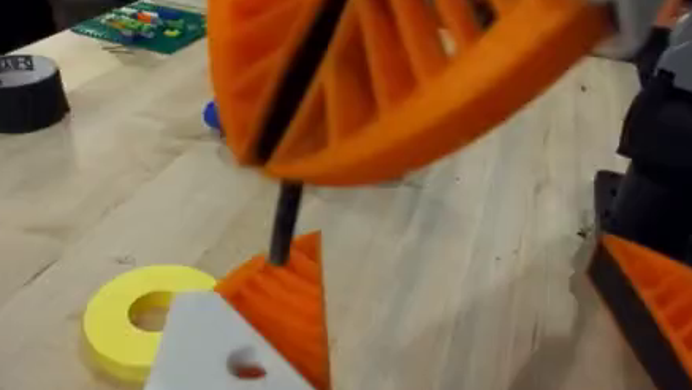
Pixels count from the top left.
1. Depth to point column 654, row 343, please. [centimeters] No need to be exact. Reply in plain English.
The distance between the lens and point column 654, row 343 is 17 centimeters.
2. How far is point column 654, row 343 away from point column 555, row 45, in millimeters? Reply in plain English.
The 3D distance between point column 654, row 343 and point column 555, row 45 comes to 114 millimeters.
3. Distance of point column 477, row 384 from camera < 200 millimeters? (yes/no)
No.
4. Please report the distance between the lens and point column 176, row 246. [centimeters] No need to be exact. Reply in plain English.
Looking through the camera, point column 176, row 246 is about 44 centimeters away.
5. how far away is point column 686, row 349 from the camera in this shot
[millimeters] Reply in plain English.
From where the picture was taken, point column 686, row 349 is about 160 millimeters away.
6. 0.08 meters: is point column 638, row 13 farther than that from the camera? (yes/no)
Yes.
